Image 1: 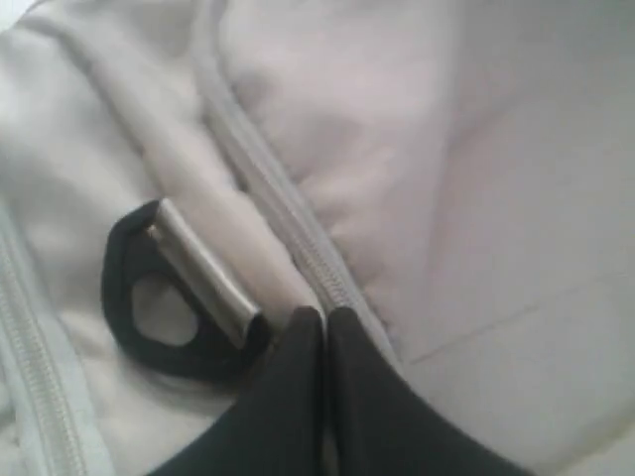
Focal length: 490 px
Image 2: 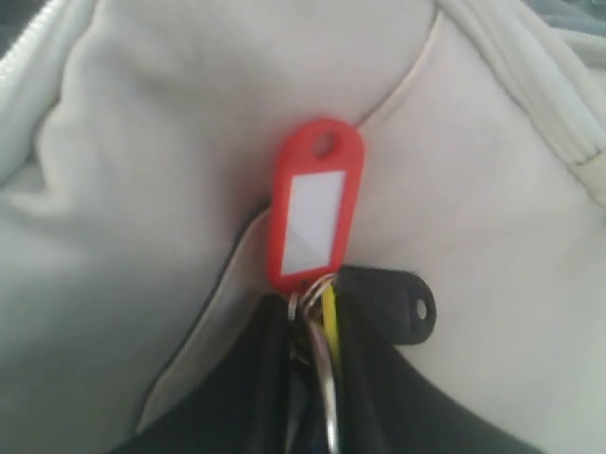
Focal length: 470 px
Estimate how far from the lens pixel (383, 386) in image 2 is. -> 7.6 cm
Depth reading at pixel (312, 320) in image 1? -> 10.9 cm
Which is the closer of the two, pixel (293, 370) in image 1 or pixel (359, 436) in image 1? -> Pixel (359, 436) in image 1
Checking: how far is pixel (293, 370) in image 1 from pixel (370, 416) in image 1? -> 2.0 cm
